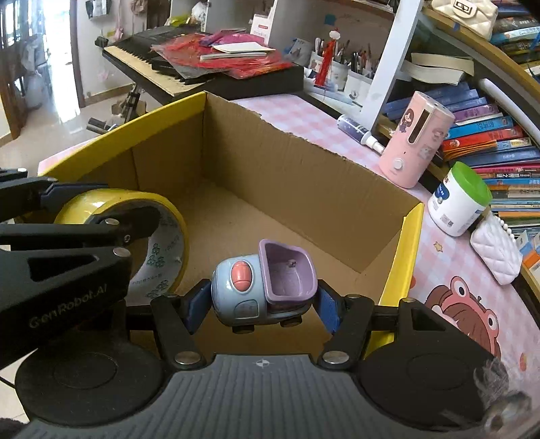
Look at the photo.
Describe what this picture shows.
Black gripper fingers hold a small purple and grey object over an open cardboard box on a table, with books, a pink container and a keyboard instrument in the background.

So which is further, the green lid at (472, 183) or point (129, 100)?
Point (129, 100)

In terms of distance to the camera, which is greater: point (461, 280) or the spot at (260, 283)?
Point (461, 280)

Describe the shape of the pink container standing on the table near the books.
Cylindrical, with a rounded top.

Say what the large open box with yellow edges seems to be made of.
It seems to be made of cardboard.

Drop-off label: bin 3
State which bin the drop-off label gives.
The label gives bin 3.

